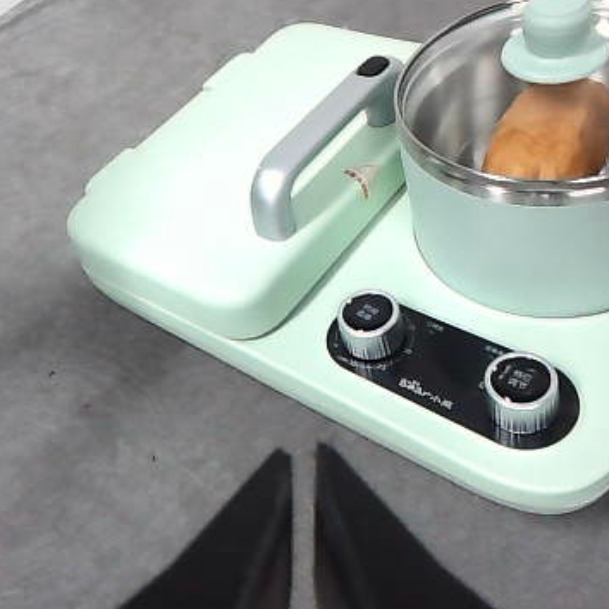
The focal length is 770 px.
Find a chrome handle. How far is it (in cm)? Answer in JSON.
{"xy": [308, 150], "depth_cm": 42.1}
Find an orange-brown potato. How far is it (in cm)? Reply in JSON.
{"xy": [547, 131], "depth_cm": 37.0}
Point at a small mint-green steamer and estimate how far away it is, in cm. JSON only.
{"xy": [559, 231], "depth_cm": 35.2}
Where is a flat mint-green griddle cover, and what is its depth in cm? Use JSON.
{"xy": [226, 207], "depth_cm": 45.9}
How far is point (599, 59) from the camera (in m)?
0.359
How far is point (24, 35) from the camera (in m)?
0.872
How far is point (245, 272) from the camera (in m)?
0.421
